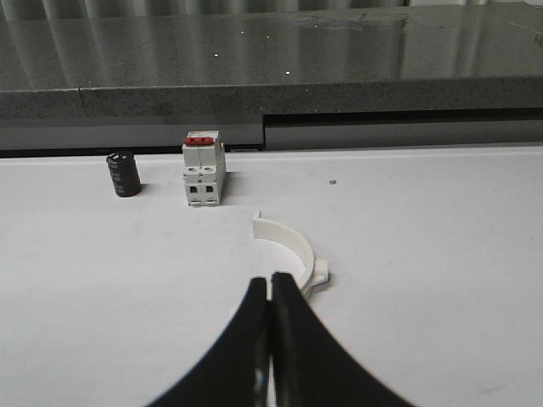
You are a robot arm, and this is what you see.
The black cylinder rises 0.046 meters from the tabletop.
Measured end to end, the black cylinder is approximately 0.052 meters.
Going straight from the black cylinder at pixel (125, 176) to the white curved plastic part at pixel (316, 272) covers 0.254 meters.
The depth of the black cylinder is 0.473 meters.
